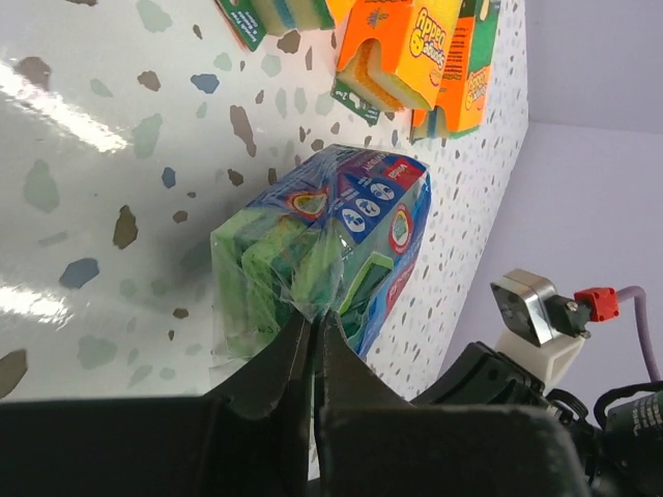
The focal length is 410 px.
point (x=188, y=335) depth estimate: 22.5 centimeters.
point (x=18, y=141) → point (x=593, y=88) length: 87.2 centimeters.
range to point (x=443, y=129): 37.1 centimeters.
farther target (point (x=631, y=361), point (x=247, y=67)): Point (x=631, y=361).
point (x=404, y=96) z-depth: 28.6 centimeters.
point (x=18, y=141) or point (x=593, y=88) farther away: Point (x=593, y=88).
